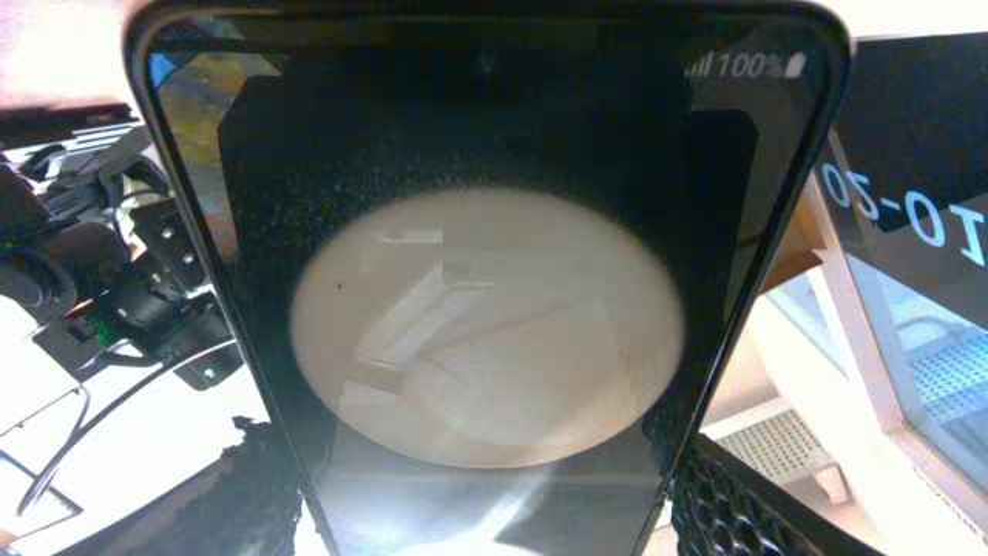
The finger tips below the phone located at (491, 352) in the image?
Yes.
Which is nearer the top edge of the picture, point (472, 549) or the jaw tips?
The jaw tips.
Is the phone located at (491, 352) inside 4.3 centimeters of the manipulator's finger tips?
Yes.
